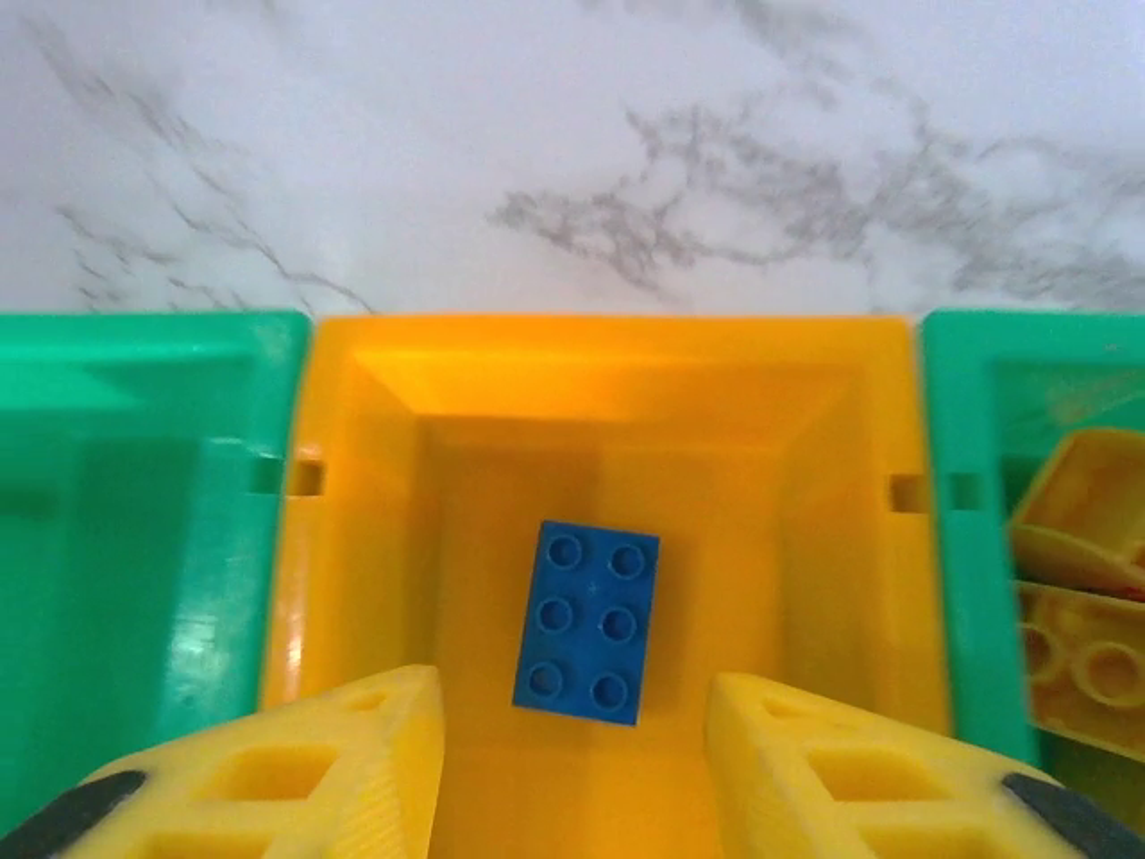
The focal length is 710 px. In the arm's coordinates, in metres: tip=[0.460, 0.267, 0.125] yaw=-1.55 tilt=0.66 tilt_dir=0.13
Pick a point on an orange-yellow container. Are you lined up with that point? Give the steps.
Orange-yellow container: at (757, 442)
Spot straight below the gripper: (605, 656)
Gap right in the image: about 0.041 m
Gap up in the image: about 0.056 m
Image right, in the arm's axes = (cos(yaw), sin(yaw)) = (cos(-1.55), sin(-1.55)) = (0.021, -1.000)
Image up, in the arm's axes = (-sin(yaw), cos(yaw)) = (1.000, 0.021)
Move = gap right * image right + gap up * image up = 0.041 * (0.021, -1.000) + 0.056 * (1.000, 0.021) = (0.057, -0.040) m
New position = tip + move = (0.460, 0.267) + (0.057, -0.040) = (0.517, 0.227) m
Distance to move = sqrt(0.057^2 + (-0.040)^2) = 0.070 m
Lined up (within 0.02 m)? 0.070 >= 0.02, so no
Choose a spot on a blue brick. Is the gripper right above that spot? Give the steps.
Blue brick: at (594, 573)
Spot straight below the gripper: (605, 656)
Gap right in the image: about -0.004 m
Gap up in the image: about 0.020 m
Image right, in the arm's axes = (cos(yaw), sin(yaw)) = (cos(-1.55), sin(-1.55)) = (0.021, -1.000)
Image up, in the arm's axes = (-sin(yaw), cos(yaw)) = (1.000, 0.021)
Move = gap right * image right + gap up * image up = -0.004 * (0.021, -1.000) + 0.020 * (1.000, 0.021) = (0.020, 0.004) m
New position = tip + move = (0.460, 0.267) + (0.020, 0.004) = (0.480, 0.271) m
Distance to move = sqrt(0.020^2 + 0.004^2) = 0.02040 m
Lined up (within 0.02 m)? 0.02040 >= 0.02, so no
